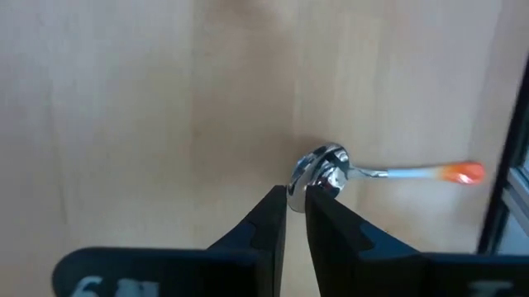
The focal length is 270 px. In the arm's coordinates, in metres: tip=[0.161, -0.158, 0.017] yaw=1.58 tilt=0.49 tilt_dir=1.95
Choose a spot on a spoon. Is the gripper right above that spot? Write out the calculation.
Spoon: at (324, 169)
Spot straight below the gripper: (261, 179)
Gap right in the picture ≈ 0.033 m
Gap up in the picture ≈ 0.003 m
Picture right, in the arm's axes = (cos(yaw), sin(yaw)) = (cos(1.58), sin(1.58)) = (-0.009, 1.000)
Picture up, in the arm's axes = (-sin(yaw), cos(yaw)) = (-1.000, -0.009)
Move = gap right × picture right + gap up × picture up = 0.033 × (-0.009, 1.000) + 0.003 × (-1.000, -0.009) = (-0.003, 0.033) m
Target = tip + move = (0.161, -0.158) + (-0.003, 0.033) = (0.158, -0.125) m
Length of the move = √((-0.003)² + 0.033²) = 0.033 m
Lined up (within 0.02 m)? 0.033 ≥ 0.02, so no
